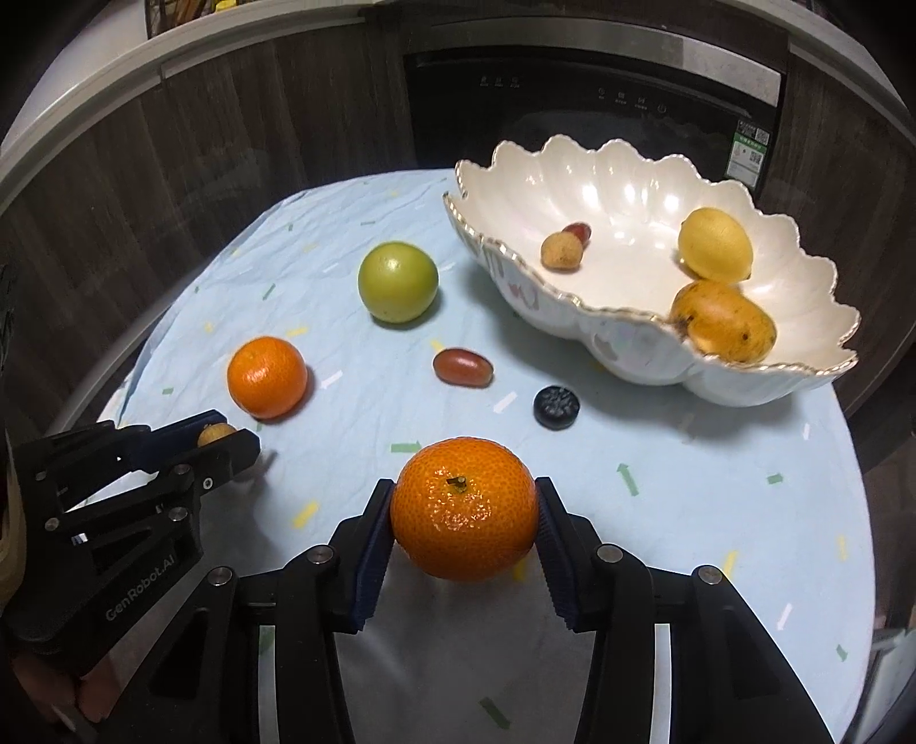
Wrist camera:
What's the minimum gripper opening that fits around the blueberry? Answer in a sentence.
Edge to edge, the blueberry spans 0.021m.
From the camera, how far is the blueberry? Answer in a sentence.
In this image, the depth of the blueberry is roughly 0.159m.
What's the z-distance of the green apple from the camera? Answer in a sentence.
The camera's distance to the green apple comes out to 0.184m.
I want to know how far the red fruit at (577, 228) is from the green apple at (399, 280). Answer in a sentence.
A straight line from the red fruit at (577, 228) to the green apple at (399, 280) would be 0.138m long.
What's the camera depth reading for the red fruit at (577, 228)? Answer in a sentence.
The distance from the camera to the red fruit at (577, 228) is 0.226m.
